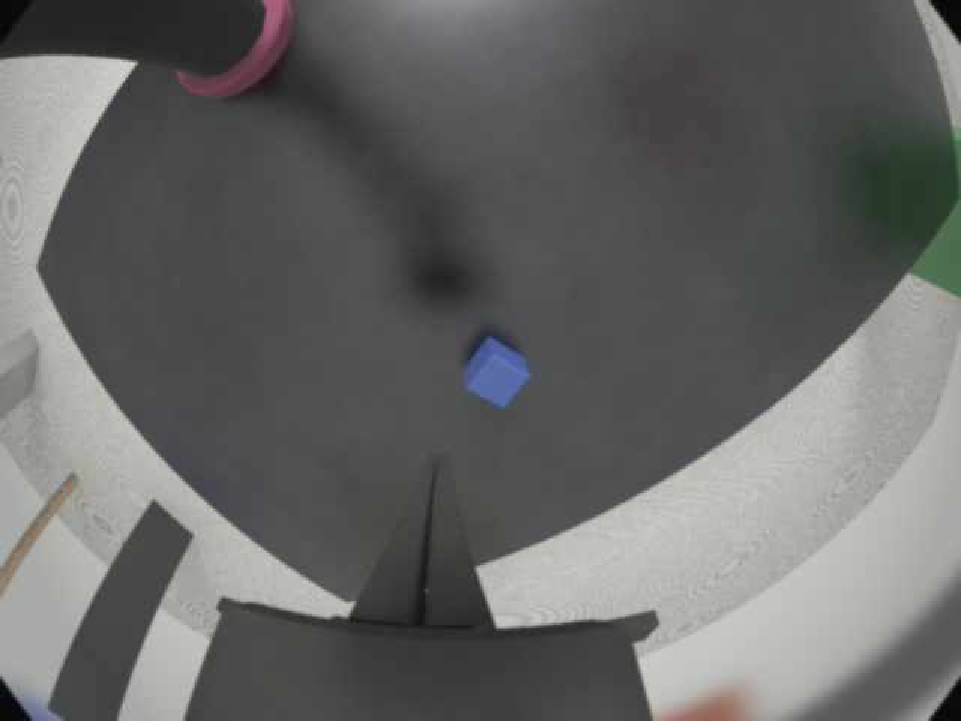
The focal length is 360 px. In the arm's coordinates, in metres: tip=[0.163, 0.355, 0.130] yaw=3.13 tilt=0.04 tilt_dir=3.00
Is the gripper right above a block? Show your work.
Block: at (496, 373)
Going straight down, the gripper lands at: (444, 354)
Error right in the picture ≈ 0.033 m
Error up in the picture ≈ 0.000 m
Picture right, in the arm's axes = (cos(yaw), sin(yaw)) = (cos(3.13), sin(3.13)) = (-1.000, 0.012)
Picture up, in the arm's axes = (-sin(yaw), cos(yaw)) = (-0.012, -1.000)
Move = error right × picture right + error up × picture up = 0.033 × (-1.000, 0.012) + 0.000 × (-0.012, -1.000) = (-0.033, 0.000) m
Target = tip + move = (0.163, 0.355) + (-0.033, 0.000) = (0.130, 0.355) m
Distance to move = √((-0.033)² + 0.000²) = 0.033 m
Lined up (within 0.02 m)? 0.033 ≥ 0.02, so no
